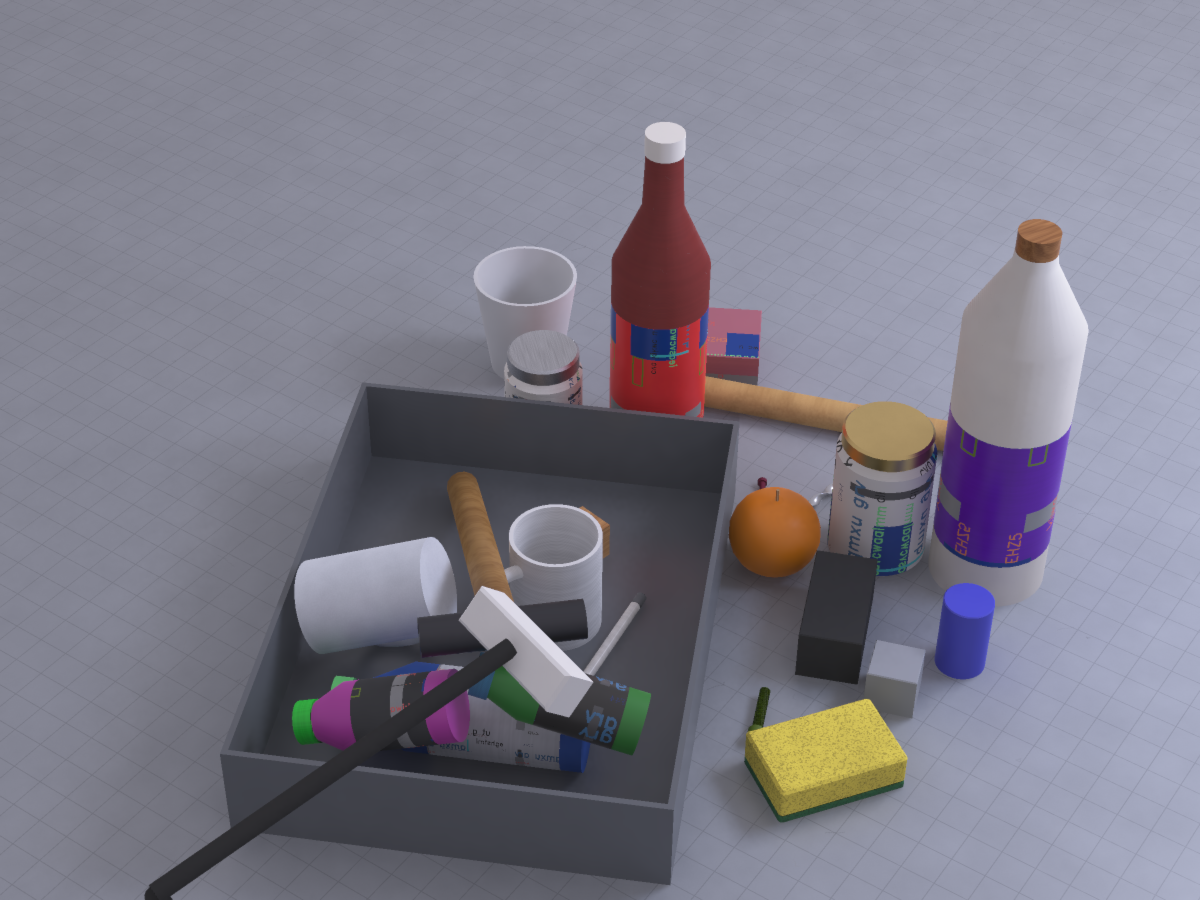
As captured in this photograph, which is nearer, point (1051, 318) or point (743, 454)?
point (1051, 318)

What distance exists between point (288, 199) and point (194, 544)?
483 millimetres

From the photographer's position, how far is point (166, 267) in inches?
79.53

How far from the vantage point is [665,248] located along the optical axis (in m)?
1.672

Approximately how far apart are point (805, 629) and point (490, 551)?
0.233m

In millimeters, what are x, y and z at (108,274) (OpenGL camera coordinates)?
(-441, 157, -2011)

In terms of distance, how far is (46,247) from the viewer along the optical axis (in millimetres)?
2042

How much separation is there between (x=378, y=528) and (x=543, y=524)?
16.3cm

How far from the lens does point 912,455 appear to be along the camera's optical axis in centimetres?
163.9

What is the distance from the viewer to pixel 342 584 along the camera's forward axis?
1.564 meters

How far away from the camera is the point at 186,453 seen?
1.820 metres

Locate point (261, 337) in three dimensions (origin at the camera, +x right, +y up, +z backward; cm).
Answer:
(-29.3, 9.7, -194.1)

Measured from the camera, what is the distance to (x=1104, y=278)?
2020 millimetres

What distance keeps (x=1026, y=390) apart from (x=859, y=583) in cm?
19.7

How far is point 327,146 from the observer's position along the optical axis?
2.178 metres

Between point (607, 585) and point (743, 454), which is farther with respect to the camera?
point (743, 454)

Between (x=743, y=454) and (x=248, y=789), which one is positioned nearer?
(x=248, y=789)
